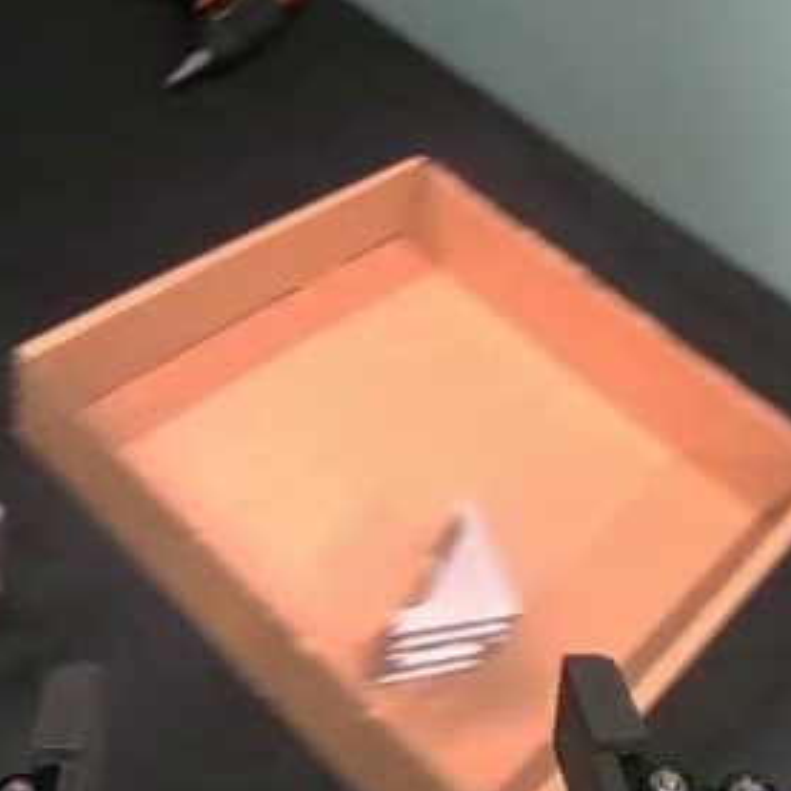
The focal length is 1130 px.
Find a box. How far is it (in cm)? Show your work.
Position in the image: (278, 418)
Opposite edges: (217, 251), (657, 691)
Apparent size = sqrt((657 - 217)^2 + (691 - 251)^2) = 622 px
True size ≈ 20.0 cm
Distance from the camera = focal length * true size / apparent size = 1130 * 20.0 / 622 = 36.3 cm
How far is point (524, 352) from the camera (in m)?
0.45
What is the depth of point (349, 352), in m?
0.43
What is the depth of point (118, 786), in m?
0.30
